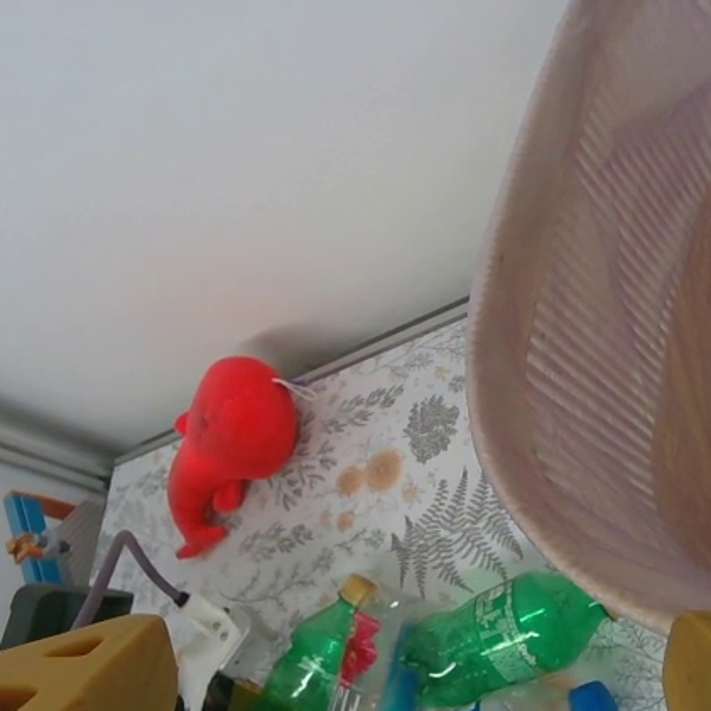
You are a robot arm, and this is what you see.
> If arms enter from the left and right edges of the photo and the nearer arm always does the grasp, should the left arm take the bin at (647,269)?
A. no B. yes
A. no
> To move the bin at (647,269) toward the frame edge it is already nearest, should the wrist yaw right or left?
A. left B. right
A. left
